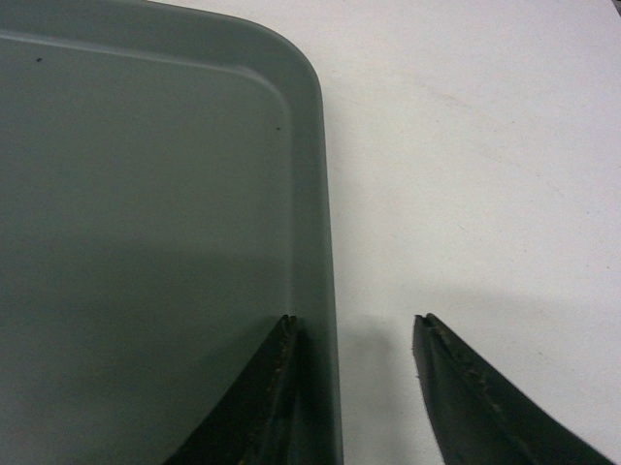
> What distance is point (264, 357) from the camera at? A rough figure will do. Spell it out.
seventy-eight millimetres
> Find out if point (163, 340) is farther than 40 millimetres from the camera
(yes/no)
yes
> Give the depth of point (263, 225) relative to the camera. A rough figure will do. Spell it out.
one hundred fifteen millimetres
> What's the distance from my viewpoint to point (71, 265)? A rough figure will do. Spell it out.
one hundred one millimetres
